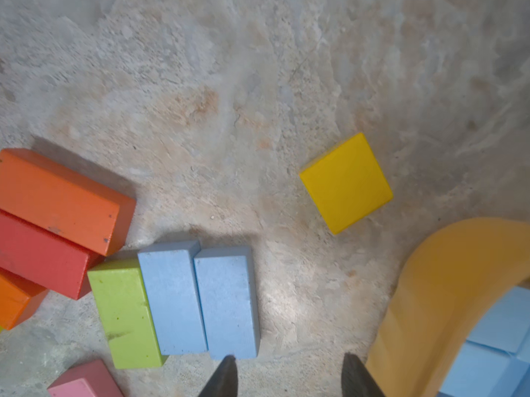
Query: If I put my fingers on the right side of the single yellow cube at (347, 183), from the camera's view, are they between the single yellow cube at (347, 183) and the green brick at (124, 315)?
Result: No
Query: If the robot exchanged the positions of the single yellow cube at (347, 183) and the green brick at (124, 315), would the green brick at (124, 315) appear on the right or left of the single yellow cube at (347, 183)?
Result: Right
